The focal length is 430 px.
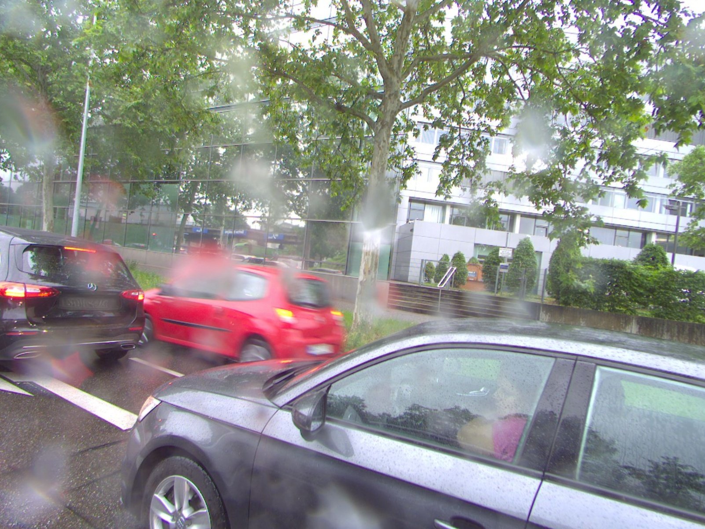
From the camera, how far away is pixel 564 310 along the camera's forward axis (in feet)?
52.3

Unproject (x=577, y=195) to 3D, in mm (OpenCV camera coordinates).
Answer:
(4374, -1298, 8637)

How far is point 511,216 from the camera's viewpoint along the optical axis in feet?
154

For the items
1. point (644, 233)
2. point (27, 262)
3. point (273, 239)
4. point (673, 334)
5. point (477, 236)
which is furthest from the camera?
point (644, 233)

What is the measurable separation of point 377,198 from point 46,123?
15.1 meters

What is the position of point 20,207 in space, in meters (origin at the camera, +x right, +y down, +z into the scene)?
(-29.08, -4.80, 37.45)

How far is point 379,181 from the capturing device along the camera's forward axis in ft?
32.2

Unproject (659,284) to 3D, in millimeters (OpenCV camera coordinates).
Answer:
(10282, 634, 14882)

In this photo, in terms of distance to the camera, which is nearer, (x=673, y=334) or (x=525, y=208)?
(x=673, y=334)

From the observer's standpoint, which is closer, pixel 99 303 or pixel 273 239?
pixel 99 303

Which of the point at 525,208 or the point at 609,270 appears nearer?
the point at 609,270

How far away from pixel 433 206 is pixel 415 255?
32.2 ft

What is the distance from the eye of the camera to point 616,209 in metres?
46.1

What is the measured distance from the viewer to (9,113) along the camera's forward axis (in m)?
15.8

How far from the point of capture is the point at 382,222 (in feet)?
32.1

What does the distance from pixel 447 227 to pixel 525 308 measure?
840 inches

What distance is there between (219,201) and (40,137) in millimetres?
22075

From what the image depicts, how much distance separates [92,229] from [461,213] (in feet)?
134

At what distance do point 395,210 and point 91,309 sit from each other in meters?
15.7

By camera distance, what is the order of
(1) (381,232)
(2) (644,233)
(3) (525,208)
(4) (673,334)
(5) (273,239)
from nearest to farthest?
1. (1) (381,232)
2. (4) (673,334)
3. (5) (273,239)
4. (3) (525,208)
5. (2) (644,233)

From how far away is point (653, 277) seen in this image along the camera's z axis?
1717 cm

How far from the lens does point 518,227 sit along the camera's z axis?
150ft

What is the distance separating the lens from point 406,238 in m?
40.3
